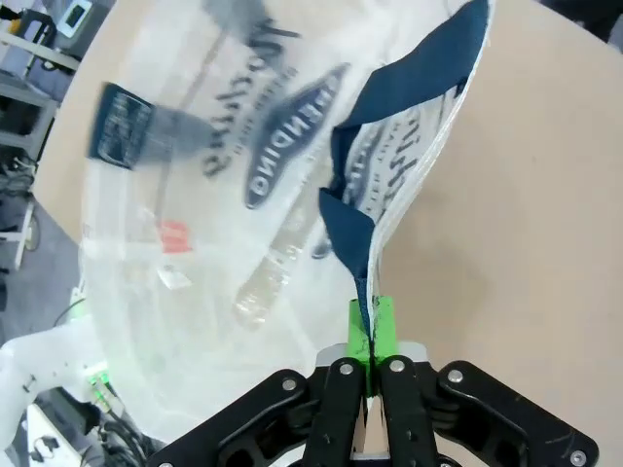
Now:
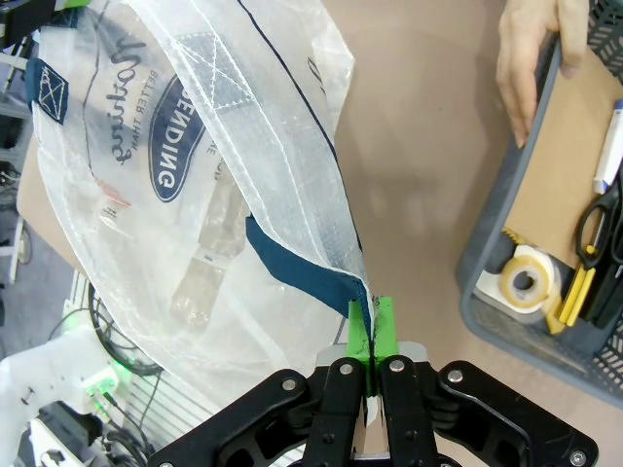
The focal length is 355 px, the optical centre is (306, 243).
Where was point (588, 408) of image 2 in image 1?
[583, 423]
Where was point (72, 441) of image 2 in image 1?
[66, 429]
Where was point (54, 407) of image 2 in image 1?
[53, 393]
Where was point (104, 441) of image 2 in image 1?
[101, 431]
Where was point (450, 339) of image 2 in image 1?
[454, 347]
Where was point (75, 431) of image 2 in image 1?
[71, 419]
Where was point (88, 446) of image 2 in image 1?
[84, 434]
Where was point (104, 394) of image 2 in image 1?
[106, 384]
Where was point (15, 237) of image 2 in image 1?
[23, 224]
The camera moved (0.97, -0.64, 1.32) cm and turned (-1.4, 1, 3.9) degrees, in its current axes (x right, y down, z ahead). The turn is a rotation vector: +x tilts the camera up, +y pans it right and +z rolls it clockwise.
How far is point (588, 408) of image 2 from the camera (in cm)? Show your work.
Match in image 1: (583, 423)
Lens distortion: too large to triangulate
Depth ≈ 27.4 cm
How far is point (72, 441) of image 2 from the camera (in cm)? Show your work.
Match in image 1: (66, 429)
Lens distortion: too large to triangulate
Depth ≈ 68.1 cm
